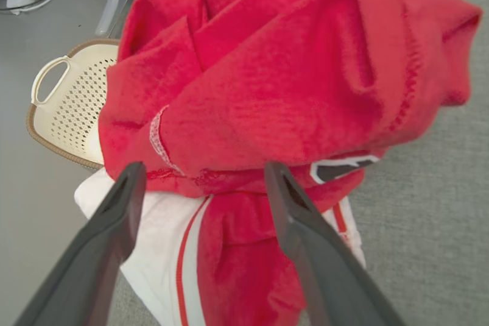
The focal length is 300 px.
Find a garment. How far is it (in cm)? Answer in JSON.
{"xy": [295, 49], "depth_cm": 9.9}
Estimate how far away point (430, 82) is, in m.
0.082
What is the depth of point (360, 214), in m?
0.135
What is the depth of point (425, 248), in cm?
12.2
